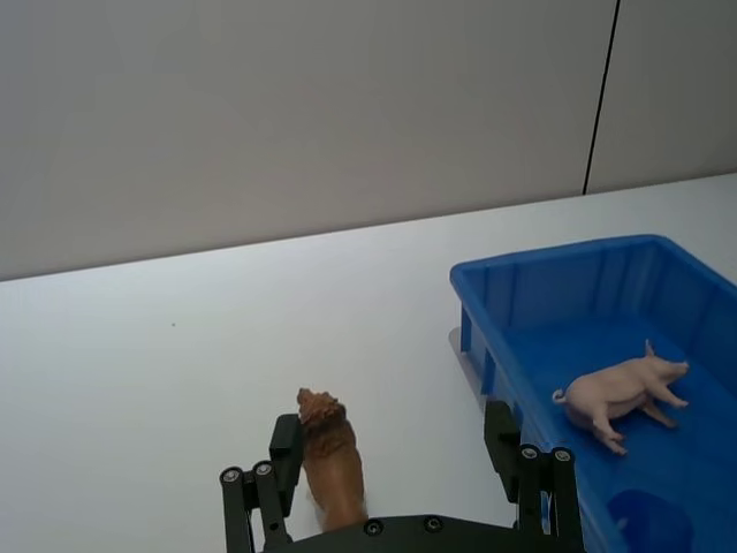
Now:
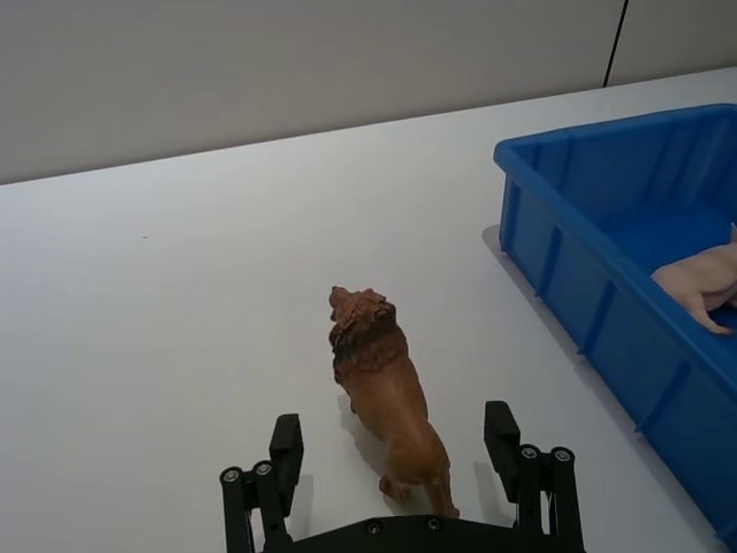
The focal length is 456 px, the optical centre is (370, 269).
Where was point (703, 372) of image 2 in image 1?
hidden
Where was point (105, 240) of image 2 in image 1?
[140, 327]
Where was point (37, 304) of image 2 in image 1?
[83, 381]
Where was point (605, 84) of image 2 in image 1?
[584, 192]
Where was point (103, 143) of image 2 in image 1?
[147, 239]
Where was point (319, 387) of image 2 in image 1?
hidden
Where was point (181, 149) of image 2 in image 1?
[210, 244]
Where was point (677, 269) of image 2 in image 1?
[591, 380]
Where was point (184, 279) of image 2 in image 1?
[199, 365]
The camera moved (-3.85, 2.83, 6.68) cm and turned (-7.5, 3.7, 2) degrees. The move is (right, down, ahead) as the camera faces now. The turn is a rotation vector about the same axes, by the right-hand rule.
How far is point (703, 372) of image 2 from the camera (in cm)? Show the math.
Same point in image 1: hidden, so can't triangulate
Depth ≈ 15.4 cm
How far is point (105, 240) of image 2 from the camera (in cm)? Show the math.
Same point in image 1: (140, 327)
Lens distortion: small
With the camera's turn undone = (140, 327) rotated by (7.5, -3.7, -2) degrees = (105, 277)
Disparity in y = 277 - 240 = 37 px
Pixels from centre = 277 - 269 = 8 px
Depth = (focal length · move down - pixels from centre · move ahead) / disparity = (456 · 2.83 - 8 · 6.68) / 37 = (1290.48 - 53.44) / 37 = 1237.04 / 37 = 33.4 cm
